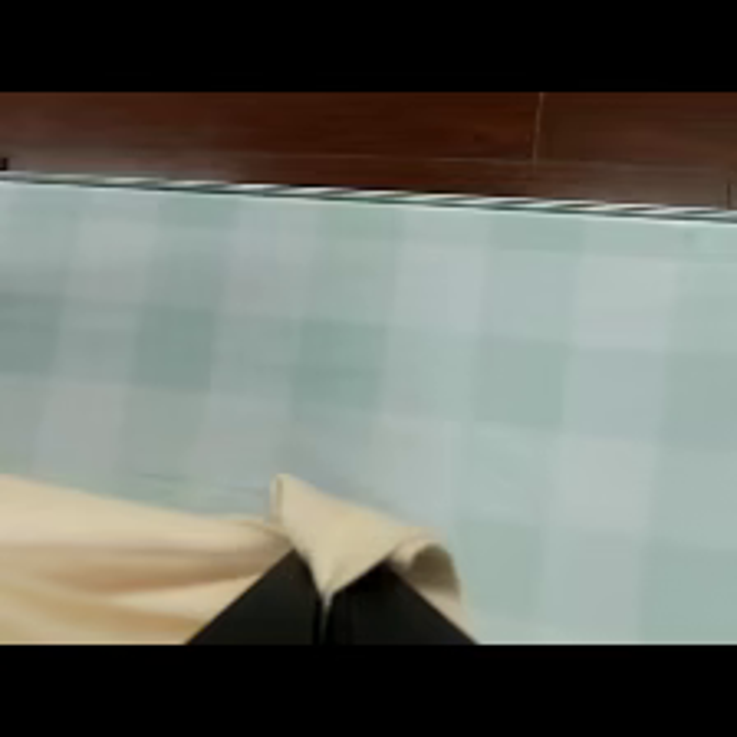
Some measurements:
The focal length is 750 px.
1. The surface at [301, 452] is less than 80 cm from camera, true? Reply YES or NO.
YES
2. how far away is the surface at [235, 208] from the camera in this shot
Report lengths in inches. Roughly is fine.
roughly 14 in
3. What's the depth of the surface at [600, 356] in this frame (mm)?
roughly 313 mm
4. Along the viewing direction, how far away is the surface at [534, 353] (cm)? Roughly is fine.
roughly 32 cm
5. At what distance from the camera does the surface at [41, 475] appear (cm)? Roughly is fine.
roughly 35 cm
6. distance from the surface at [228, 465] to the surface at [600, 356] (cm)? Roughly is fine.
roughly 17 cm
